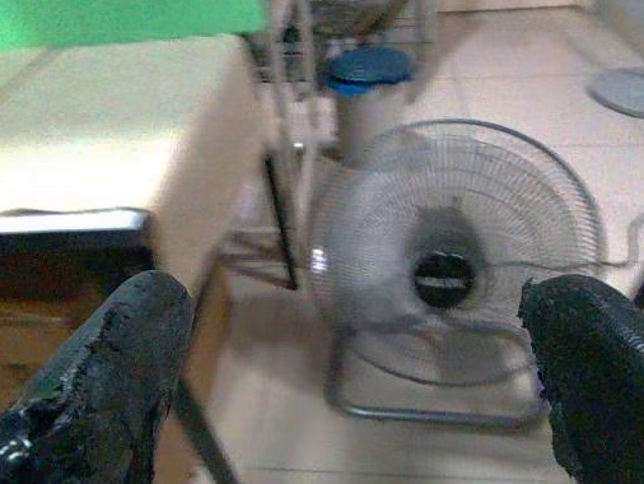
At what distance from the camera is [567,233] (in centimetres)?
73.1

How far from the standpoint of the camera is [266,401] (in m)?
1.020

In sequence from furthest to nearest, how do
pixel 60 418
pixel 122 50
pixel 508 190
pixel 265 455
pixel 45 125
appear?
1. pixel 265 455
2. pixel 508 190
3. pixel 122 50
4. pixel 45 125
5. pixel 60 418

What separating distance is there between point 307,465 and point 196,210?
0.642 metres

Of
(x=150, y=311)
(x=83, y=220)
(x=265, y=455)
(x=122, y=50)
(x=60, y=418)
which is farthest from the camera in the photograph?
(x=265, y=455)

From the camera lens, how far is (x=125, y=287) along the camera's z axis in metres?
0.085

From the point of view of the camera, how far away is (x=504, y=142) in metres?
0.713

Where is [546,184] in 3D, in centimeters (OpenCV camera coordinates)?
(31.0, -8.0, 71.3)

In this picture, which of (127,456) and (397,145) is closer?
(127,456)

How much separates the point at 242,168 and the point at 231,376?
0.647 meters

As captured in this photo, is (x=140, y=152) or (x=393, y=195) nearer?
(x=140, y=152)

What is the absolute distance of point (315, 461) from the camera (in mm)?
915

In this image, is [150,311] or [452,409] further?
[452,409]

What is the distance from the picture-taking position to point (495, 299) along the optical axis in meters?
0.793

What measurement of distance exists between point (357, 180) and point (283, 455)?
514mm

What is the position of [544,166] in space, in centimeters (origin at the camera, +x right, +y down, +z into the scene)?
(30.2, -10.3, 70.4)

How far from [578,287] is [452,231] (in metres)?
0.721

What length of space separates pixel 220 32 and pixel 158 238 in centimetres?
32.1

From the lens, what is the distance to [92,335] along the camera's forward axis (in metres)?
0.070

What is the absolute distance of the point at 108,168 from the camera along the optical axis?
389 mm

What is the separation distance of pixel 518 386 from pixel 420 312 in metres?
0.306

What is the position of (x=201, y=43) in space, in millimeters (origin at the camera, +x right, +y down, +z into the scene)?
(-132, -217, 571)

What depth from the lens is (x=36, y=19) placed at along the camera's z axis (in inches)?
23.59
